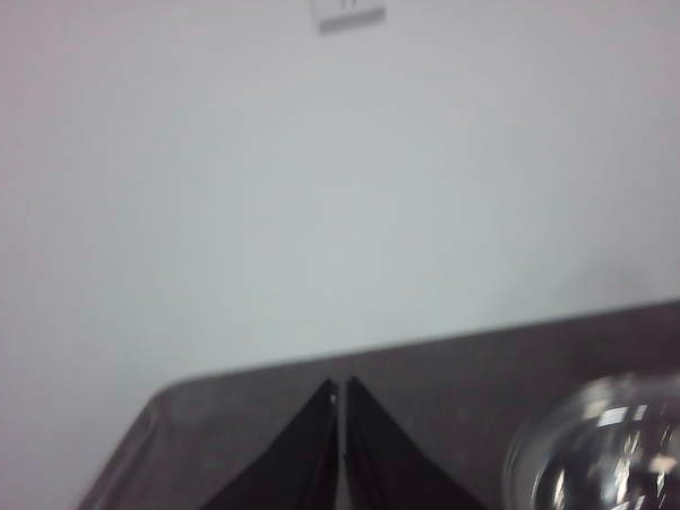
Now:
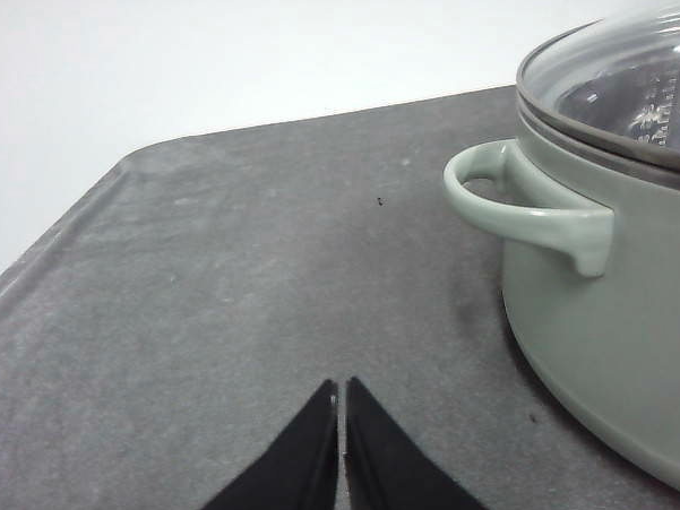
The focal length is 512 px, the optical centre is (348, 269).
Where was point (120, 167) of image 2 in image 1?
[148, 415]
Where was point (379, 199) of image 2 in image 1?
hidden
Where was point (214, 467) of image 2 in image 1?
out of view
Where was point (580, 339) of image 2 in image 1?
out of view
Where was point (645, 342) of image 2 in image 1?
out of view
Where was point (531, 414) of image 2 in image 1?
out of view
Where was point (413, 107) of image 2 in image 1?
[412, 354]
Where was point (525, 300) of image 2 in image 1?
out of view
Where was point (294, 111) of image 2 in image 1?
[308, 356]
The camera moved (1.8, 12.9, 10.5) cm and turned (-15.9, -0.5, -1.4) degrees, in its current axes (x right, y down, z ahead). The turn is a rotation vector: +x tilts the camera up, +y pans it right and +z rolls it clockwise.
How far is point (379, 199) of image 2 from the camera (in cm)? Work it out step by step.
Same point in image 1: hidden, so can't triangulate
Depth by eye ≈ 47.9 cm
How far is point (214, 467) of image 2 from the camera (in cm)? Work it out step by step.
Same point in image 1: out of view, so can't triangulate
Depth by eye ≈ 26.0 cm
